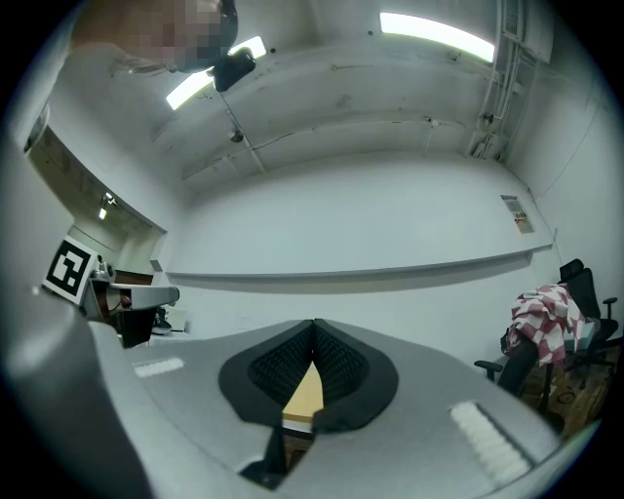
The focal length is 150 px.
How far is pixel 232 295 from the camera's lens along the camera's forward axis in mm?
1396

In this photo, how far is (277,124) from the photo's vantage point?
5.137 ft

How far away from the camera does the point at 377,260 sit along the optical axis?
3.484 feet

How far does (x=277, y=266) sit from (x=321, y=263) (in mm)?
386

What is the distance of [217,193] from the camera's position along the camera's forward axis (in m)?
2.137

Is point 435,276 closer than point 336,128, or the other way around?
point 435,276

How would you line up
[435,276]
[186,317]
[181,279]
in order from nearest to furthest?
[435,276] → [186,317] → [181,279]

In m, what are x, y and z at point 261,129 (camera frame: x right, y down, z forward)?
(-0.693, -1.600, 1.614)

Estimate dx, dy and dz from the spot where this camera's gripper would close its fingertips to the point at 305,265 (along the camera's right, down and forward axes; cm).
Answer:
(-5.4, 9.5, 108.2)

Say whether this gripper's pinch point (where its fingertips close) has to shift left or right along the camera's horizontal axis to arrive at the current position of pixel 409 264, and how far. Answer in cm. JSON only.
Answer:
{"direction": "right", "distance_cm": 73.4}

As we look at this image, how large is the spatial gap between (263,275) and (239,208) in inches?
40.92

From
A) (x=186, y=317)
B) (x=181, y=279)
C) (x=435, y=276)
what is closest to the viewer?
(x=435, y=276)

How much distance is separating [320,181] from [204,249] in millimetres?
1654

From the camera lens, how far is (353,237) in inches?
47.19

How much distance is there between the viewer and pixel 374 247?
1.115 meters

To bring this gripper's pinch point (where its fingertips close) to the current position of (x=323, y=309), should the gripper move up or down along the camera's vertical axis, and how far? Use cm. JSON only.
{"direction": "down", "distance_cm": 45.5}

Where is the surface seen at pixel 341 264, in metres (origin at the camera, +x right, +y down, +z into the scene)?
(0.221, 0.133, 1.120)

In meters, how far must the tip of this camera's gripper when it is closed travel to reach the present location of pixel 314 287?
1.172

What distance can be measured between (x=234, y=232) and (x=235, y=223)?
0.132 meters

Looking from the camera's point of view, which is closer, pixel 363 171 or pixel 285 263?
pixel 285 263

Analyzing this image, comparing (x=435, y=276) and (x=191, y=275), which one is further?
(x=191, y=275)

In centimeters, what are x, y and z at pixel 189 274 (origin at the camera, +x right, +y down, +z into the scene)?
(-157.6, 34.5, 154.1)

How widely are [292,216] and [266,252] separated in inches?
17.49

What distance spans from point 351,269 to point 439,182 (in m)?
1.384

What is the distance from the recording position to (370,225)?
1.209 m

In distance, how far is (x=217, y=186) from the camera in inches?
88.93

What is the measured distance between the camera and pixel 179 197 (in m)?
2.071
